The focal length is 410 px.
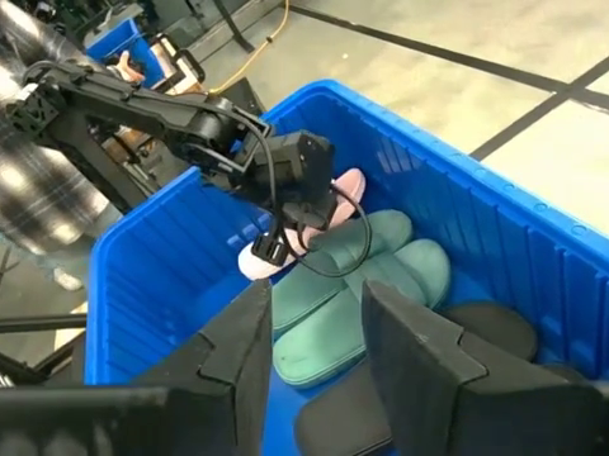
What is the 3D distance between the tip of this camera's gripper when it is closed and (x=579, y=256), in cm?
26.4

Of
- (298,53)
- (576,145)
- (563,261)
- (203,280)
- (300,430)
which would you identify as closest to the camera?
(563,261)

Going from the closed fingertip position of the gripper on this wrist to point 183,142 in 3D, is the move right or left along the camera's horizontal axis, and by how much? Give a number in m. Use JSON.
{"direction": "left", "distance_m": 0.140}

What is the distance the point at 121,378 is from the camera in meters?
0.462

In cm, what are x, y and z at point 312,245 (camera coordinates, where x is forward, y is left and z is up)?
(59.2, -1.1, -2.4)

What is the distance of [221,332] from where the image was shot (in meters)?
0.075

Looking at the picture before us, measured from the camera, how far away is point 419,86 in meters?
2.324

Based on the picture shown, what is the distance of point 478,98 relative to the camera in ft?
6.671

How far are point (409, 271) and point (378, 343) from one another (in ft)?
1.482

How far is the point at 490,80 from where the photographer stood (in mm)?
2082

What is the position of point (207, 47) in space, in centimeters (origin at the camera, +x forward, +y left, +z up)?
(440.2, 105.7, 196.1)

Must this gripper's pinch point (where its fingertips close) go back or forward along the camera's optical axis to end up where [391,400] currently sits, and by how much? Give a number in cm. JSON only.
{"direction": "back", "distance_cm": 2.4}

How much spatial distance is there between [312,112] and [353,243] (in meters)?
0.223

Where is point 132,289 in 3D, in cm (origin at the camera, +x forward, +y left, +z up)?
(61.4, 26.1, -9.3)

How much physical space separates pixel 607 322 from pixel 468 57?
2313mm

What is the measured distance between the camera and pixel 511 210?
34.3cm

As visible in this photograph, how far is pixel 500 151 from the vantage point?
5.789ft

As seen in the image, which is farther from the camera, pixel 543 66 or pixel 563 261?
pixel 543 66

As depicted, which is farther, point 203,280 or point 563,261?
point 203,280

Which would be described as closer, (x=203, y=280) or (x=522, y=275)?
(x=522, y=275)

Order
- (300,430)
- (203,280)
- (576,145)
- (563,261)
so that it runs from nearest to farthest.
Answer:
(563,261) < (300,430) < (203,280) < (576,145)

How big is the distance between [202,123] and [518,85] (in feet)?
6.453

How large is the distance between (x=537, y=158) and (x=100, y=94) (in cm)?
166.2

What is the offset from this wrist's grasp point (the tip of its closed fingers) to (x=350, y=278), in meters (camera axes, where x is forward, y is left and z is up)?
(0.415, -0.052, -0.045)

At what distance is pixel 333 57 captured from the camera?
305.6cm

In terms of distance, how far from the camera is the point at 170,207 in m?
0.620

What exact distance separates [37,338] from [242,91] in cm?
166.7
